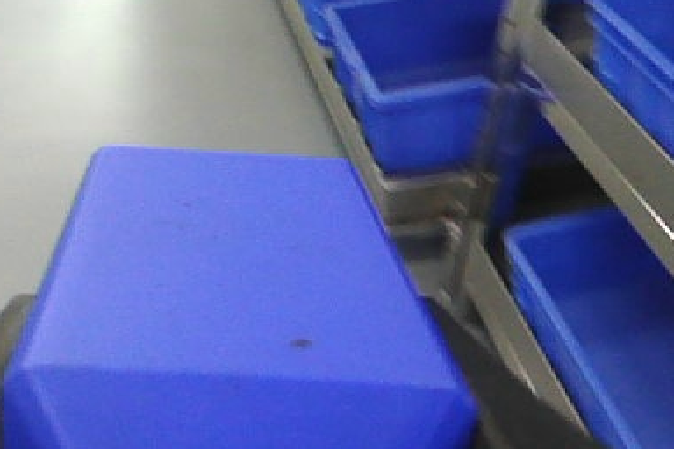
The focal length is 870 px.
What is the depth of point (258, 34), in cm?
233.5
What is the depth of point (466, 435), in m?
0.086
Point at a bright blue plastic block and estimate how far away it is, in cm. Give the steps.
Location: (234, 391)
Endpoints: (9, 370), (455, 370)
Span in pixels = 455 - 9 = 446 px
Physical span ≈ 4.6 cm
Depth = focal length * physical span / span in pixels = 870 * 4.6 / 446 = 9.0 cm
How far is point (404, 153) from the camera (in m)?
1.452
